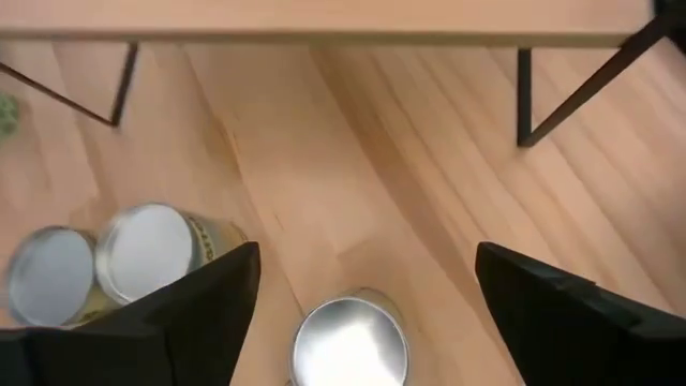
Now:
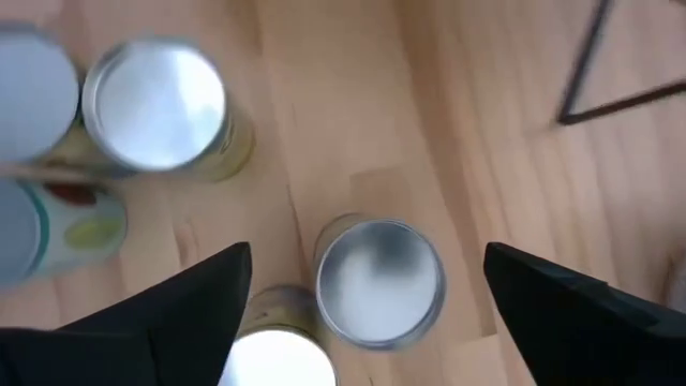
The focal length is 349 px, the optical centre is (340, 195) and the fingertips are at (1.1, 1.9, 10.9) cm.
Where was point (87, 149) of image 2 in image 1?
[109, 302]
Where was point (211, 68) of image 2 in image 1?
[175, 212]
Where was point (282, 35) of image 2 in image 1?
[255, 156]
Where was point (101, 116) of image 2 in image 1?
[114, 276]
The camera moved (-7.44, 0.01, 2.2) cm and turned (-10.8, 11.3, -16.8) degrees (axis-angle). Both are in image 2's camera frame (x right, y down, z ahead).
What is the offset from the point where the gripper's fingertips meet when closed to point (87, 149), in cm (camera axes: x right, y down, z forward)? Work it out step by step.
In image 1: (109, 302)
Lens distortion: small
Corrected for the turn = (109, 302) rotated by (10.8, -11.3, 16.8) degrees = (-14, 154)
Shift in x = -14 - 87 = -101 px
Pixels from centre = -14 - 340 = -354 px
Depth = (focal length * move right - pixels from centre * move ahead) / shift = (349 * (-7.44) - (-354) * 2.2) / (-101) = (-2596.56 - (-778.8)) / (-101) = -1817.76 / (-101) = 18.0 cm
Right of the camera ≈ -13.2 cm
Down from the camera ≈ -2.4 cm
From the fingertips = (right, down, depth) - fingertips = (-13.2, -2.4, 18.0) - (1.1, 1.9, 10.9) = (-14.3, -4.3, 7.1) cm
Between the fingers? no
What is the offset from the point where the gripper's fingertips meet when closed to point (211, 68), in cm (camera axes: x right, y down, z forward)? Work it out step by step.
In image 1: (175, 212)
Lens distortion: small
Corrected for the turn = (175, 212) rotated by (10.8, -11.3, 16.8) degrees = (89, 77)
Shift in x = 89 - 211 = -122 px
Pixels from centre = 89 - 340 = -251 px
Depth = (focal length * move right - pixels from centre * move ahead) / shift = (349 * (-7.44) - (-251) * 2.2) / (-122) = (-2596.56 - (-552.2)) / (-122) = -2044.36 / (-122) = 16.8 cm
Right of the camera = (x - centre x) * depth / focal length = (211 - 340) * 16.8 / 349 = -6.2 cm
Down from the camera = (y - centre y) * depth / focal length = (68 - 195) * 16.8 / 349 = -6.1 cm
From the fingertips = (right, down, depth) - fingertips = (-6.2, -6.1, 16.8) - (1.1, 1.9, 10.9) = (-7.3, -8.0, 5.9) cm
Between the fingers? no
